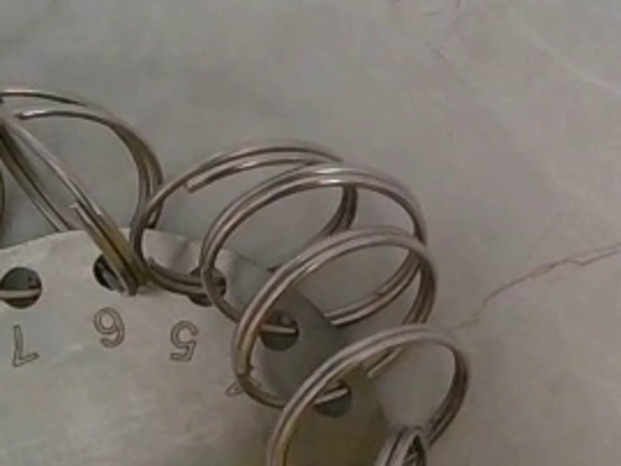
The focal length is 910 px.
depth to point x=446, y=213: 10.0 cm
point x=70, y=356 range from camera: 10.0 cm
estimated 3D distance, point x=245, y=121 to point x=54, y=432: 3.9 cm
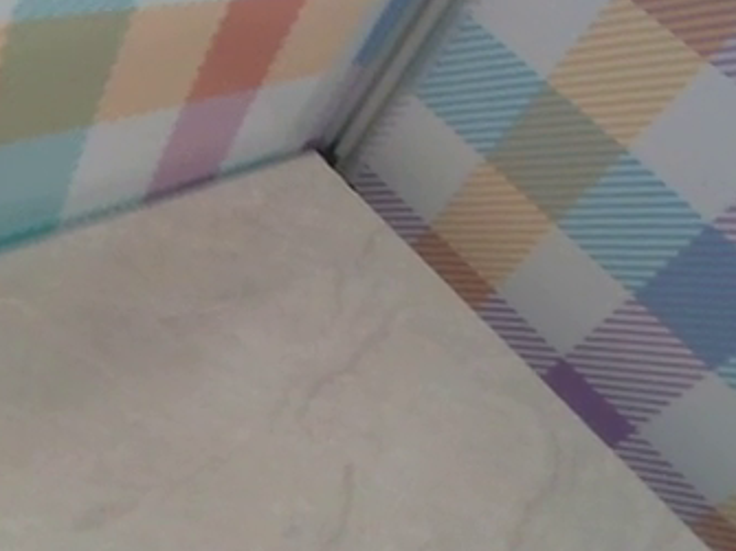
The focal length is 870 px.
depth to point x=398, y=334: 69.7 cm
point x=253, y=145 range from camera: 75.7 cm
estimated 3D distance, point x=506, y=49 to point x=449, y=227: 17.1 cm
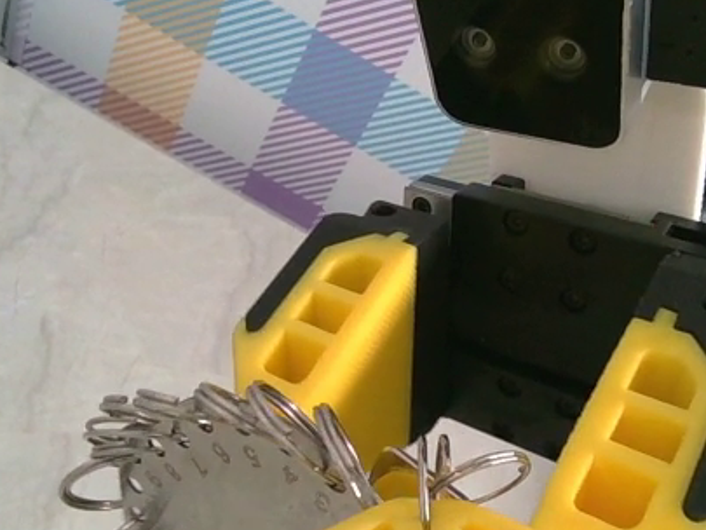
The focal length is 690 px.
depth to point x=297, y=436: 11.5 cm
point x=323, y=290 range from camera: 14.3 cm
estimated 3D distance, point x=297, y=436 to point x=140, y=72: 70.1 cm
